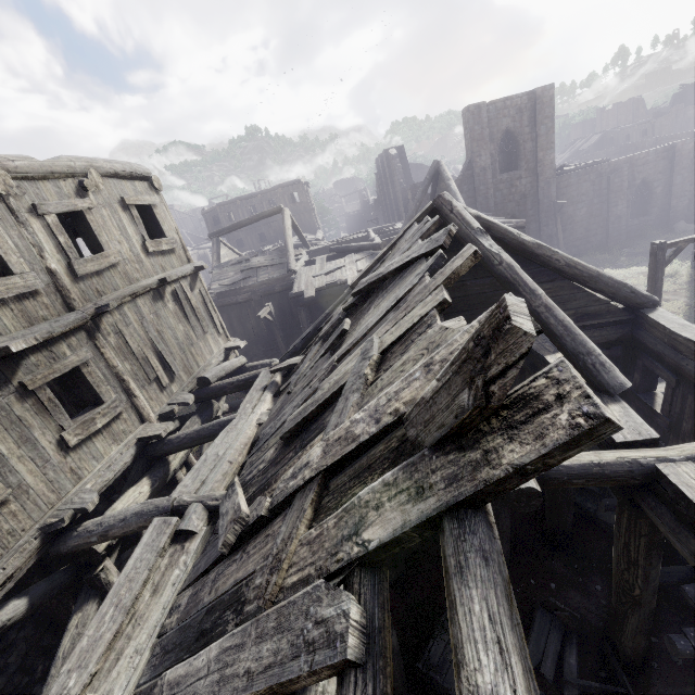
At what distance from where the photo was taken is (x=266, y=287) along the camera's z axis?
18219 millimetres

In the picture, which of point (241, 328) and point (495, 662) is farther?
point (241, 328)

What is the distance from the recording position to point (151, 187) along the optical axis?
993 cm

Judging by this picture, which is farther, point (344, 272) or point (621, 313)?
point (344, 272)

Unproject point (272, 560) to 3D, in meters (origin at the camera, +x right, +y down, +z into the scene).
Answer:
(-0.53, 1.49, 2.43)

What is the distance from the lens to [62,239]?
6.98 m

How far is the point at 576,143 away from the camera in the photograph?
5459 cm

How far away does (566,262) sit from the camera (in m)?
7.38

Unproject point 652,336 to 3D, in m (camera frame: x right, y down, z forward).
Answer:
(6.50, -0.24, 7.41)

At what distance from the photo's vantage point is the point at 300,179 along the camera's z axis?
1357 inches

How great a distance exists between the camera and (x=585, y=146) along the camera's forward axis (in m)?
51.6

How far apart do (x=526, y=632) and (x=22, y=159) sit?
1349 cm

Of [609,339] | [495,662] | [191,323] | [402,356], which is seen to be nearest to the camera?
[495,662]

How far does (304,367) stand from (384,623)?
16.0 feet

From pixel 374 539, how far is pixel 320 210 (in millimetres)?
54931

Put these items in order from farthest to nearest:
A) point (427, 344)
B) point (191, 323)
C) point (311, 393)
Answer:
1. point (191, 323)
2. point (311, 393)
3. point (427, 344)

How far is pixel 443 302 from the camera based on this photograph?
10.2 feet

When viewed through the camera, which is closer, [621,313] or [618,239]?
[621,313]

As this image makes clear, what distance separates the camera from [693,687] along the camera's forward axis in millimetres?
5523

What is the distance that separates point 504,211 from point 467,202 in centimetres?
302

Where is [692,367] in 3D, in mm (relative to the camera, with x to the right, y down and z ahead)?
(6399, 373, 6449)

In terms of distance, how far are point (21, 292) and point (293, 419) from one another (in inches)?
220

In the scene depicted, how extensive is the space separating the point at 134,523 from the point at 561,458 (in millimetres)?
6043
